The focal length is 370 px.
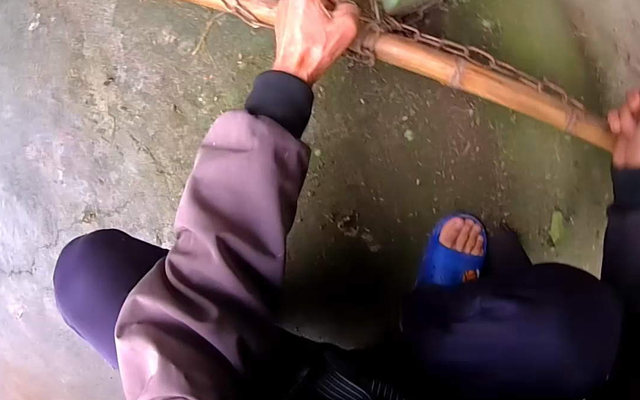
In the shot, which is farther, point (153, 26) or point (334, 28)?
point (153, 26)

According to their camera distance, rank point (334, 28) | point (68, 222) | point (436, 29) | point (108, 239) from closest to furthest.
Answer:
point (108, 239) → point (334, 28) → point (436, 29) → point (68, 222)

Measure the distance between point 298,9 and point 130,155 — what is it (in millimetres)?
415

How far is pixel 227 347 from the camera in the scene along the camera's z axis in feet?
0.772

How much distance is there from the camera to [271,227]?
290 millimetres

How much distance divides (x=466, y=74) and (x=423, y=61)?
0.164 ft

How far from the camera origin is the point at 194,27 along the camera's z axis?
47.7cm

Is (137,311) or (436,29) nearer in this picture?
(137,311)

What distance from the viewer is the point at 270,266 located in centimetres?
29.3

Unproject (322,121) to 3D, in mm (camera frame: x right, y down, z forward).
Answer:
(3, -111, 510)

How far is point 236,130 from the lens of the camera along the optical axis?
296 mm

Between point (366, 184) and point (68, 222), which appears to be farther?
point (68, 222)

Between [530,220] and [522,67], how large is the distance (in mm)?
240

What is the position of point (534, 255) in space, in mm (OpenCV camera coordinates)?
(364, 103, 539)

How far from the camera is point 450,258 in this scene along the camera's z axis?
0.517 meters

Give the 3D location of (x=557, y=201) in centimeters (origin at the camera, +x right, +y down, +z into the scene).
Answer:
(38.0, 1.3, 49.5)

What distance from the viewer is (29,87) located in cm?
54.0

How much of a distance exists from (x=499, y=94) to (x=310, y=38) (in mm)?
216

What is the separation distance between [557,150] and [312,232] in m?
0.405

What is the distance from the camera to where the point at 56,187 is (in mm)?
610

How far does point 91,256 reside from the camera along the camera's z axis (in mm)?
264

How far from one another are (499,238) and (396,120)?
0.818 feet

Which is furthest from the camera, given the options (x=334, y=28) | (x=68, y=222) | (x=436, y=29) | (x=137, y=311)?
(x=68, y=222)
